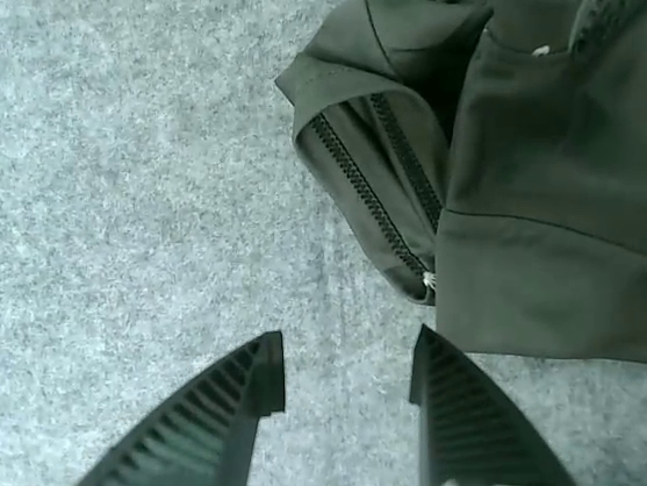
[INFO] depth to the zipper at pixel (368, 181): 20.4 centimeters.
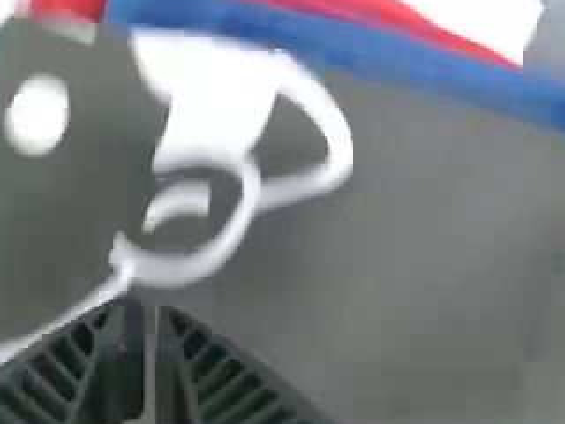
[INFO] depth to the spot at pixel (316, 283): 18.0 centimeters.
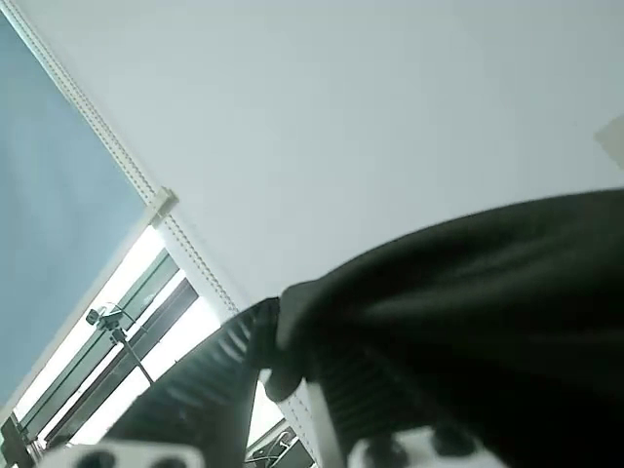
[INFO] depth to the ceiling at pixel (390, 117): 59.2 centimeters.
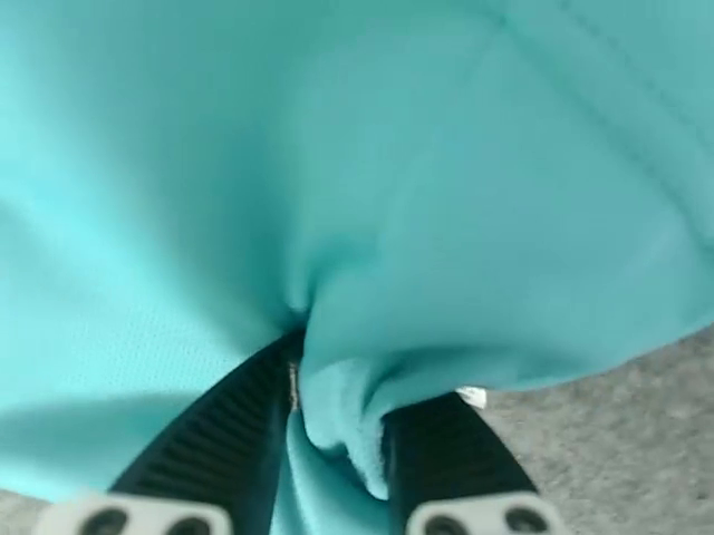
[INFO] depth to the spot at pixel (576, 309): 11.0 centimeters.
